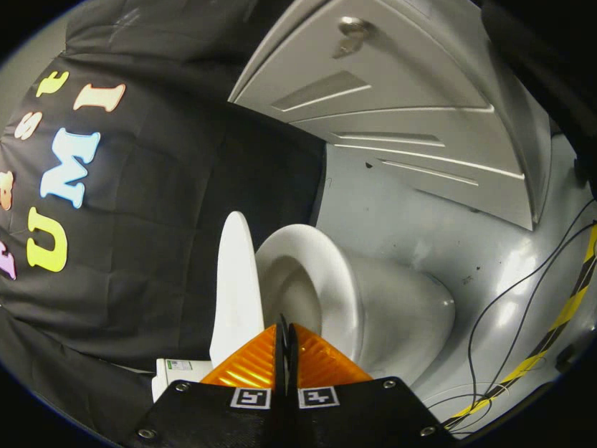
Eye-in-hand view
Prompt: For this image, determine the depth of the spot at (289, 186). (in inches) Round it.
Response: Roughly 41 in.

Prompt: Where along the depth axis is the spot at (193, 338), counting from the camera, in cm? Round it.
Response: The spot at (193, 338) sits about 89 cm away.

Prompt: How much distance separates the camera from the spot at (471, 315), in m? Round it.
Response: Around 0.43 m.

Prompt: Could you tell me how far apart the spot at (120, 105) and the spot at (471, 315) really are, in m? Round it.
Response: Estimated: 1.48 m.

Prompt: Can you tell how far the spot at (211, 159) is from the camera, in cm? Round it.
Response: Its depth is about 88 cm.

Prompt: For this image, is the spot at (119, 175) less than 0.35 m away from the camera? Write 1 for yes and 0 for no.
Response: 0

